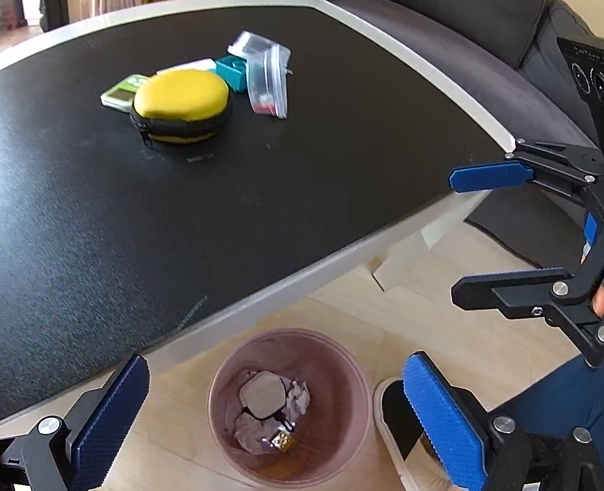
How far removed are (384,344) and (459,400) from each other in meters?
0.615

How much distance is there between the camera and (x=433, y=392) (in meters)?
0.087

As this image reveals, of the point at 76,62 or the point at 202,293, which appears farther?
the point at 76,62

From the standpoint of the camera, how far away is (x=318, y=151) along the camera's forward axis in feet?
0.772

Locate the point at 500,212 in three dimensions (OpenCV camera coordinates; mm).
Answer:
(619, -112, 857)

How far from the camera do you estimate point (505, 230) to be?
891 millimetres

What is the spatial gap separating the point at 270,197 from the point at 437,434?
161mm

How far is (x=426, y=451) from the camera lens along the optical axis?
0.441m

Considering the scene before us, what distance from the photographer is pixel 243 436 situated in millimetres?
469

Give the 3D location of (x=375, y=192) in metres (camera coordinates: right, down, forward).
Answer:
(0.053, -0.039, 0.227)

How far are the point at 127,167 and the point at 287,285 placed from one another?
132 mm

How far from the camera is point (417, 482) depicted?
42.4cm

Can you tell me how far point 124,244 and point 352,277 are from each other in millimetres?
611

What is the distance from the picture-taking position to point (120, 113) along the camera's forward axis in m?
0.214

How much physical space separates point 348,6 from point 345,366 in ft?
2.502

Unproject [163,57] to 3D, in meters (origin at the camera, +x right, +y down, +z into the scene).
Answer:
(-0.140, -0.202, 0.274)

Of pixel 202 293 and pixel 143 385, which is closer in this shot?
pixel 143 385

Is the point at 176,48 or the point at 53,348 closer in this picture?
the point at 53,348

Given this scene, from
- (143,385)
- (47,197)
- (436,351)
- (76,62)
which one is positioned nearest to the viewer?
(143,385)

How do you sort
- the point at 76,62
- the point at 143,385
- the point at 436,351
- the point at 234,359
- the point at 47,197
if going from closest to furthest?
the point at 143,385 < the point at 47,197 < the point at 76,62 < the point at 234,359 < the point at 436,351

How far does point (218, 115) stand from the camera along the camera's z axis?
0.662 feet

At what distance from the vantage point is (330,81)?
1.006 feet

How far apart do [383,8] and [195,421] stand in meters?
1.105
